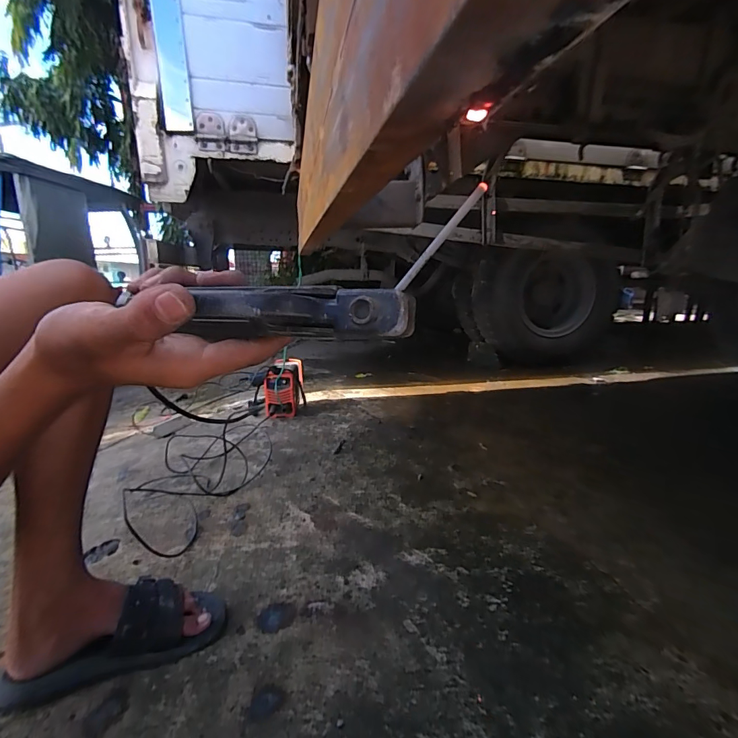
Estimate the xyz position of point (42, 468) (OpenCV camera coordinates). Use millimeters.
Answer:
(-420, 128, 522)

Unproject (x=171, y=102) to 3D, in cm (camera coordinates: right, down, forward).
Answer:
(-72.7, -97.9, 149.5)

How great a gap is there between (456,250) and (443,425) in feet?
3.967

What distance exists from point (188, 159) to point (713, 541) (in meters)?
1.915

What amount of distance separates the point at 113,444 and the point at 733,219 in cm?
251.1

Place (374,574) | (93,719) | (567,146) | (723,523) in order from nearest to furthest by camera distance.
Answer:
1. (93,719)
2. (374,574)
3. (723,523)
4. (567,146)

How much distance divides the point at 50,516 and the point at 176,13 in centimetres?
170.0

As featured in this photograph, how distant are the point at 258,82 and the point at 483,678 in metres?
1.853

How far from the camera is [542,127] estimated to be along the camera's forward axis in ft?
3.032

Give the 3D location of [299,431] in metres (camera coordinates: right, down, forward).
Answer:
(-0.222, 0.198, 1.292)

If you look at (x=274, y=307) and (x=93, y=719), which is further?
(x=93, y=719)

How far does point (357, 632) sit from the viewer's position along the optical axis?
569 millimetres

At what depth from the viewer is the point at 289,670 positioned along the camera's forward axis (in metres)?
0.518

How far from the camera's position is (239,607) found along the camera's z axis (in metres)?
0.626

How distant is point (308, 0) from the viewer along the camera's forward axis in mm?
807

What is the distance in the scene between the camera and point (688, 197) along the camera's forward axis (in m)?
1.791

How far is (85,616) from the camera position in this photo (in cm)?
52.5

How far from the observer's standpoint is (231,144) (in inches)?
61.66

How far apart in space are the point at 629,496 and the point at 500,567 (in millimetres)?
420

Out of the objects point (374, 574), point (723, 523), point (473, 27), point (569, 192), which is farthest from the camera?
point (569, 192)

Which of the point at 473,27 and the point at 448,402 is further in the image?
the point at 448,402

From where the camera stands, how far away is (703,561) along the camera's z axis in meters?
0.703

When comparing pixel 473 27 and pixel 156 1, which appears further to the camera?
pixel 156 1
